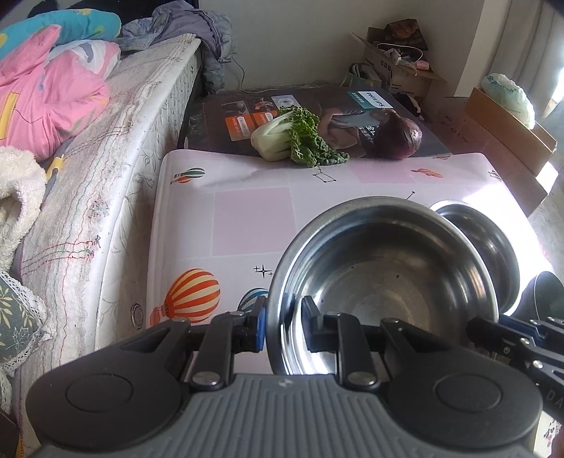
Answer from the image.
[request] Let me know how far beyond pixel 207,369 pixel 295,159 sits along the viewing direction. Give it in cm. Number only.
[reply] 35.4
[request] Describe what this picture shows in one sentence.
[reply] A black gripper is in front of a shiny metal bowl on a pale table with balloon designs, with leafy greens on a dark surface behind it and a bed on the left.
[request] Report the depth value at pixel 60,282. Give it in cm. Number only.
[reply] 20.8
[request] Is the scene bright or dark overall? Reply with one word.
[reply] Bright
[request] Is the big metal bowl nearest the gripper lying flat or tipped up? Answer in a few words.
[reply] Tipped up on its side
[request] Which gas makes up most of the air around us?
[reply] Nitrogen
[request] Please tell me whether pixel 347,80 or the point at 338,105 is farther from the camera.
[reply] pixel 347,80
